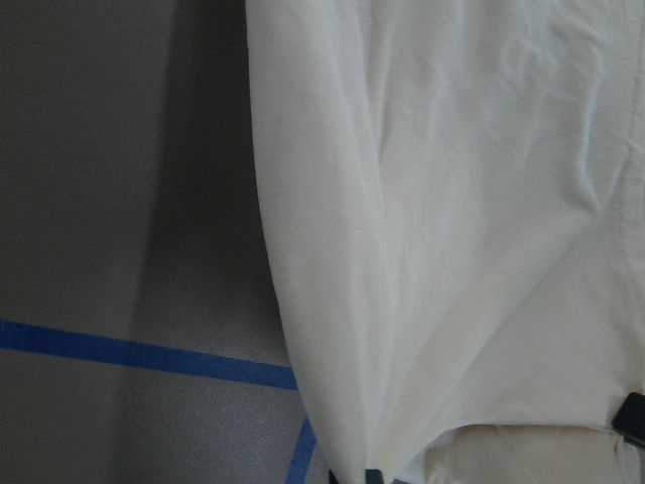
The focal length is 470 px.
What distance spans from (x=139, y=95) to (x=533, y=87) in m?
0.198

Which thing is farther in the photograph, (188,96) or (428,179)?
(428,179)

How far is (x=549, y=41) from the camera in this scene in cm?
25.2

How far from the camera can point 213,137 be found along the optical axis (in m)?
0.191

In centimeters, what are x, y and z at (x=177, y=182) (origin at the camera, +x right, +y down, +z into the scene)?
(-5.8, -2.5, 18.7)

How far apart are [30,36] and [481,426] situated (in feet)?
0.845

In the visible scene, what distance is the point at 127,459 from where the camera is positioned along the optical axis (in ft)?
0.639

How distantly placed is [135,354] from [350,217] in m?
0.106

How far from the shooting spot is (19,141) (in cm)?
16.3

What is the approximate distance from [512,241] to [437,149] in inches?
2.60

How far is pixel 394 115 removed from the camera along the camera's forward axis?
0.206 m

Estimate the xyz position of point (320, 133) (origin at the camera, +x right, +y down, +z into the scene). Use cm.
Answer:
(-0.1, -3.8, 15.9)

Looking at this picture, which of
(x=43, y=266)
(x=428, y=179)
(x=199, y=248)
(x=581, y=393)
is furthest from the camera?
(x=581, y=393)

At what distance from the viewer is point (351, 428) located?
13.8 cm

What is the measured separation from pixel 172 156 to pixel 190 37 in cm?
4.6

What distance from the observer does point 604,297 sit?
0.281 meters

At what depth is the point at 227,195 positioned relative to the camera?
196 millimetres

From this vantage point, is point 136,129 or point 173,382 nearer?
point 136,129

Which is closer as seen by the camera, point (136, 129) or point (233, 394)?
point (136, 129)

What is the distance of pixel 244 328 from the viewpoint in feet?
0.684

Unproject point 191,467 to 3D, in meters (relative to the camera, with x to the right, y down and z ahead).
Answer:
(-0.058, 0.098, 0.207)

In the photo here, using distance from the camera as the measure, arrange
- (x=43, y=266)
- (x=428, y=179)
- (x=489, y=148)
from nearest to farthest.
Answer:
(x=43, y=266) → (x=428, y=179) → (x=489, y=148)

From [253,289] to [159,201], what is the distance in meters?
0.055
